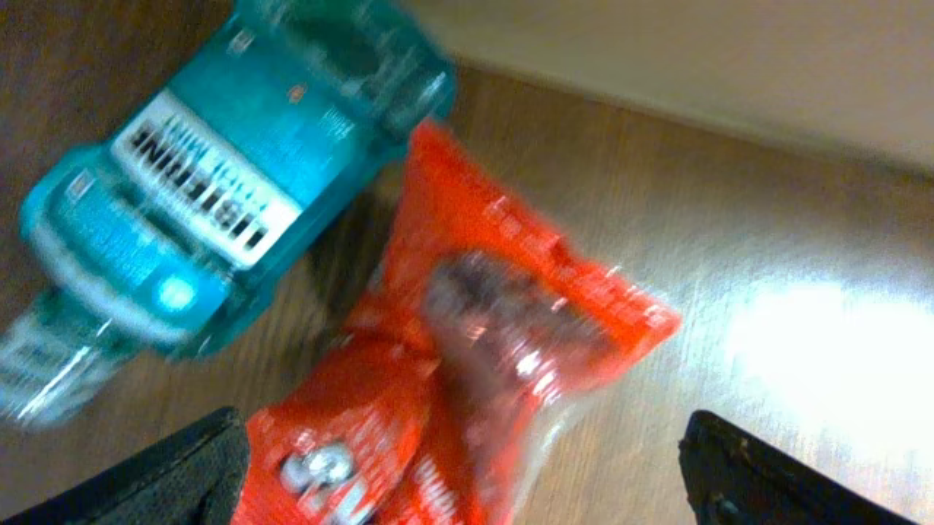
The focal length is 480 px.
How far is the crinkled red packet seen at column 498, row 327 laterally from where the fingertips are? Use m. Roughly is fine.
Just about 0.01 m right.
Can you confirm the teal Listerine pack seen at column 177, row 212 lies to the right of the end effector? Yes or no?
No
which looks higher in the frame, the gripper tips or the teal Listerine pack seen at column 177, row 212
In the frame, the teal Listerine pack seen at column 177, row 212 appears higher than the gripper tips.
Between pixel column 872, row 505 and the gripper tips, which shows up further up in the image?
The gripper tips are further up in the image.
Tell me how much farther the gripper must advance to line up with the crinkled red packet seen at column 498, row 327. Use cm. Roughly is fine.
5 cm.
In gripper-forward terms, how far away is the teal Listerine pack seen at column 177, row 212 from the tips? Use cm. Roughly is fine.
Close to 6 cm.
